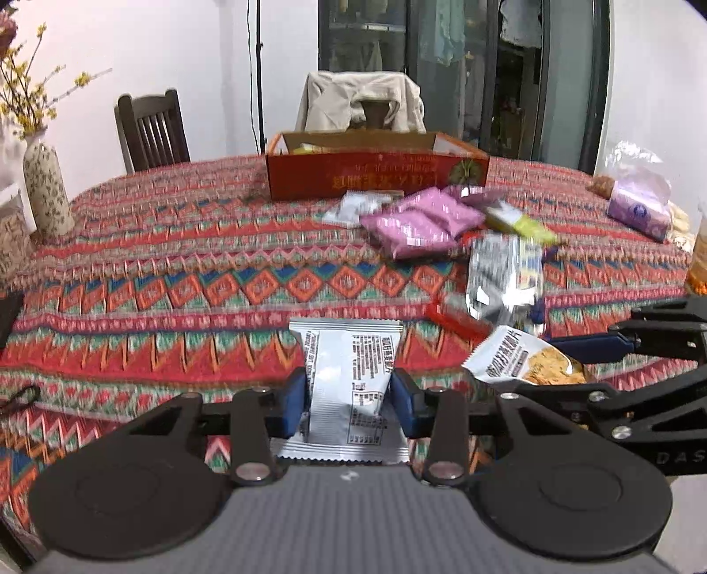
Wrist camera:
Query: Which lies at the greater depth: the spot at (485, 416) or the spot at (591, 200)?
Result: the spot at (591, 200)
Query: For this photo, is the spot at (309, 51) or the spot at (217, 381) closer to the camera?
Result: the spot at (217, 381)
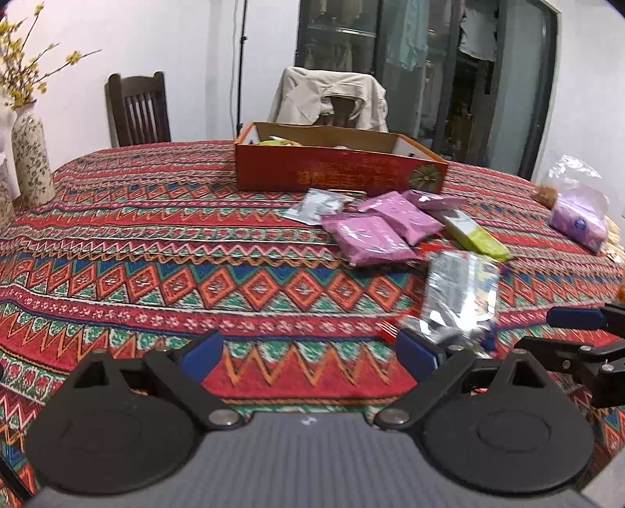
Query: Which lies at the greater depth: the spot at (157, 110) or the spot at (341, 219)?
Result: the spot at (157, 110)
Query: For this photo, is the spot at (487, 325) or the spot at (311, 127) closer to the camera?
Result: the spot at (487, 325)
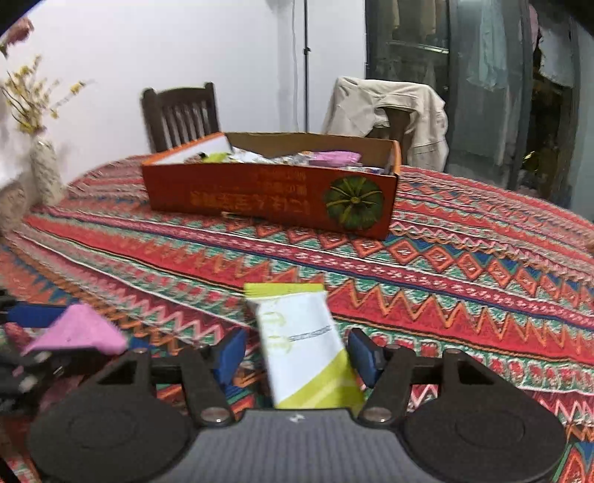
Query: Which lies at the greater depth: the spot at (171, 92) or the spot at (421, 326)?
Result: the spot at (171, 92)
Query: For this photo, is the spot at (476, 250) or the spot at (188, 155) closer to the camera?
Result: the spot at (476, 250)
